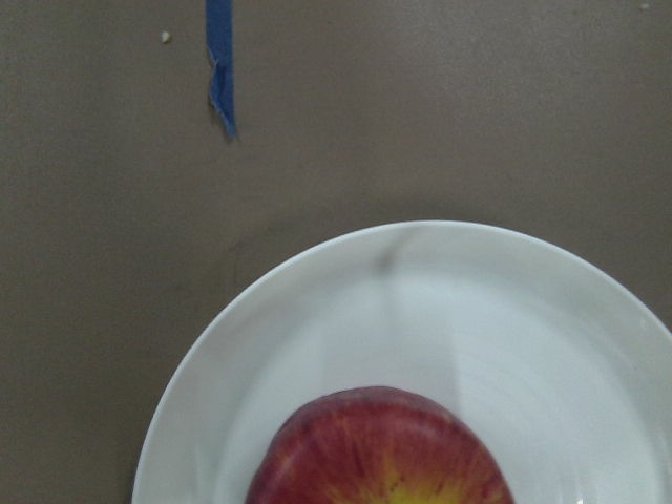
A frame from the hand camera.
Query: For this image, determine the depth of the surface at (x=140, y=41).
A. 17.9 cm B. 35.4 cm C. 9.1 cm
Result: A
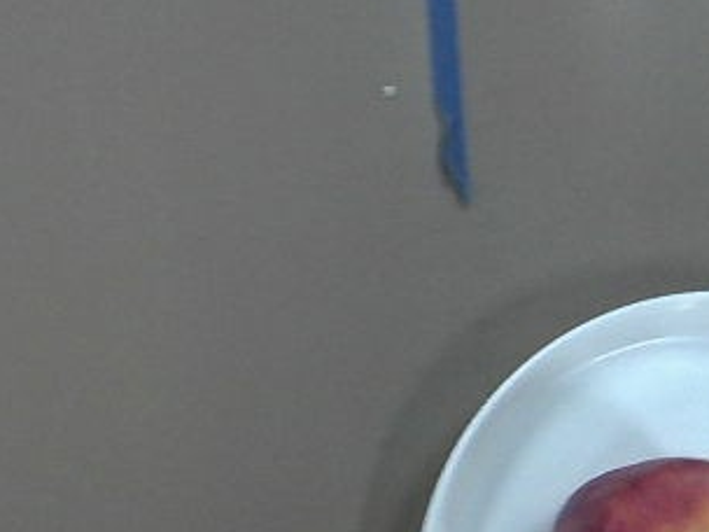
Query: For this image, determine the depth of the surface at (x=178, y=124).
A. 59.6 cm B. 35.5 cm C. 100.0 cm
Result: B
